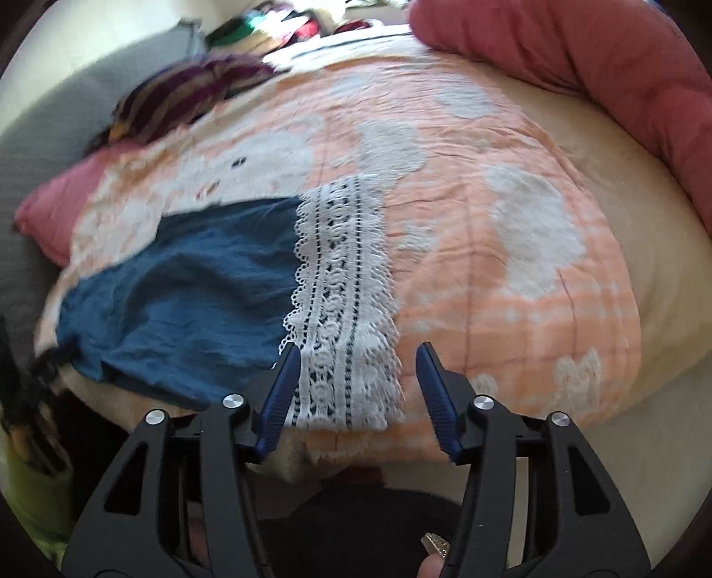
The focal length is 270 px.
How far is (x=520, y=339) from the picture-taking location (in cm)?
14.4

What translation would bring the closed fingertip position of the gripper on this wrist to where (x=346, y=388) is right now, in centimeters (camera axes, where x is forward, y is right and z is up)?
(0.8, -0.5, -1.9)

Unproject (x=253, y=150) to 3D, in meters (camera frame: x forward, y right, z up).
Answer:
(0.397, -0.170, 0.222)

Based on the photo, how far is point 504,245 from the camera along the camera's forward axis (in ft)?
0.585

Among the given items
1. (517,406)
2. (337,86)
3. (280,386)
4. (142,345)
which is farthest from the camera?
(337,86)

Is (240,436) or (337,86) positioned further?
(337,86)

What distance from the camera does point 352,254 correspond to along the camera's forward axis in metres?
0.187

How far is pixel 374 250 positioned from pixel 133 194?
69.5 cm

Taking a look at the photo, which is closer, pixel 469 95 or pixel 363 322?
pixel 363 322

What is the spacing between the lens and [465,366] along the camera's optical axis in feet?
0.482

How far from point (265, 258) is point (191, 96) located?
800mm

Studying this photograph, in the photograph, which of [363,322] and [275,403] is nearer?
[275,403]

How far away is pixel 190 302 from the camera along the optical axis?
220 mm

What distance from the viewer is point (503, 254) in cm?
17.5

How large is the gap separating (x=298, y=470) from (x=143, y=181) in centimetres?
75.6

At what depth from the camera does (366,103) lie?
15.90 inches

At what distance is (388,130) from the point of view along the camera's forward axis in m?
0.326

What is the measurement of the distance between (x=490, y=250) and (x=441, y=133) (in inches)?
7.97

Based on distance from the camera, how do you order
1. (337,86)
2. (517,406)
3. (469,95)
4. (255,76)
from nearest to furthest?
(517,406) < (469,95) < (337,86) < (255,76)

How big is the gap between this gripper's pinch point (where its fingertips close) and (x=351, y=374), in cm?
1.6

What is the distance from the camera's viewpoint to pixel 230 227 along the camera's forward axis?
263mm

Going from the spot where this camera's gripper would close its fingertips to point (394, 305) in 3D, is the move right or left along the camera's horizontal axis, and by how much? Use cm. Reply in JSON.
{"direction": "right", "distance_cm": 2.4}

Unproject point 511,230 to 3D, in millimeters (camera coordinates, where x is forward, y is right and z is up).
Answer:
(185, 121, 41)

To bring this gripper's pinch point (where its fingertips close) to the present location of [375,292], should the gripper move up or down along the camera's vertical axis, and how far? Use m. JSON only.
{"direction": "up", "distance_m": 0.031}

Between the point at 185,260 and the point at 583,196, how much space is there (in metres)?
0.400

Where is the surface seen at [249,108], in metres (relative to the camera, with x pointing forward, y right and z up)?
(0.536, -0.259, 0.430)

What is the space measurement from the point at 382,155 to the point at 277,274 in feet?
0.619
